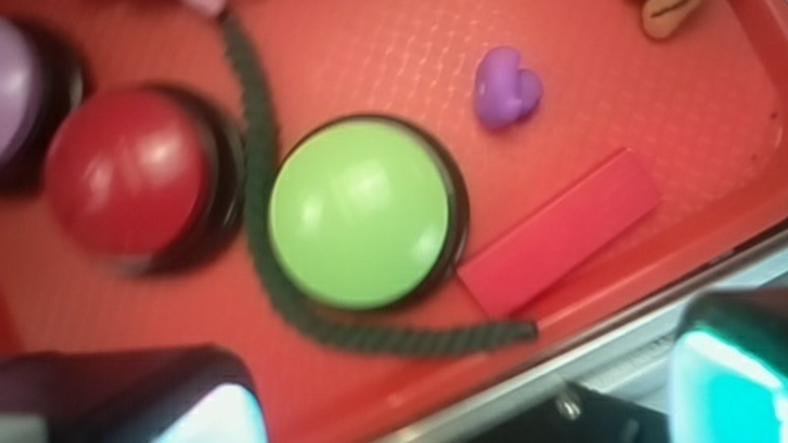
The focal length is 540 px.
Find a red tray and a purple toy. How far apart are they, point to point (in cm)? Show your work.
Red tray: at (720, 106), depth ≈ 24.8 cm
Purple toy: at (508, 91), depth ≈ 21.9 cm
Gap in the image plane ≈ 10.2 cm
Depth gap = 24.8 - 21.9 = 2.9 cm
Straight-line distance = √(gap in the image plane² + depth gap²) = √(10.2² + 2.9²) = 10.6 cm
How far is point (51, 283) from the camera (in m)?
0.239
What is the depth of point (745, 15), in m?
0.248
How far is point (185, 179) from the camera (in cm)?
21.5
